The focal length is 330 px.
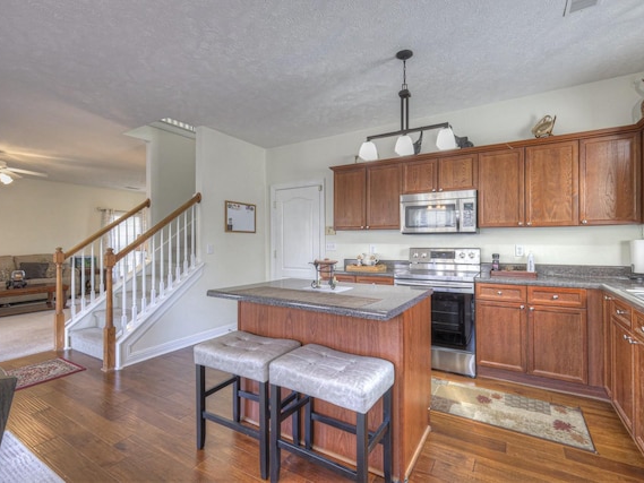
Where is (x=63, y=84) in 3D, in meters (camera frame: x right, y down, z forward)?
(-2.38, -1.45, 3.04)

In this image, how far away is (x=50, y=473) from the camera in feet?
5.91

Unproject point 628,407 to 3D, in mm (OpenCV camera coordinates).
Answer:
(1972, 1069, 2057)

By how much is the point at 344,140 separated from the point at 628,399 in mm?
3764

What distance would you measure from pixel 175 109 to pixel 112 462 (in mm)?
3269

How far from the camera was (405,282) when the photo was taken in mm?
3312

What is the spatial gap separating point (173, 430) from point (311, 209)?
320 cm

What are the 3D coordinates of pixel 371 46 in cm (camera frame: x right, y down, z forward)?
(38, -146, 243)

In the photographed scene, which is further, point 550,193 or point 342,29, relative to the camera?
point 550,193

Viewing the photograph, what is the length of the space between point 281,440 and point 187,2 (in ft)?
8.42

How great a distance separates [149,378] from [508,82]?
4287 mm

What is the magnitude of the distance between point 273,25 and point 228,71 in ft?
2.52

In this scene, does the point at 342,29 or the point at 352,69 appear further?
the point at 352,69

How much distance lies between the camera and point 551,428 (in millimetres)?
2178

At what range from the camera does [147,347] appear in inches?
140

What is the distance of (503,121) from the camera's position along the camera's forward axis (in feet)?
11.1

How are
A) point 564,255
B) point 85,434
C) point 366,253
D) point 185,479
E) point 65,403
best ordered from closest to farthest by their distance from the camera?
point 185,479
point 85,434
point 65,403
point 564,255
point 366,253

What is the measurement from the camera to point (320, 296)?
6.18 ft

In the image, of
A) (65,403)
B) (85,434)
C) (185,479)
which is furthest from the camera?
(65,403)

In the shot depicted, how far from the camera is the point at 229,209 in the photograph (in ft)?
15.0

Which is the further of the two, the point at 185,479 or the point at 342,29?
the point at 342,29

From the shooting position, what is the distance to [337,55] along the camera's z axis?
2.56 metres

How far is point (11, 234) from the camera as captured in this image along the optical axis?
6976 millimetres
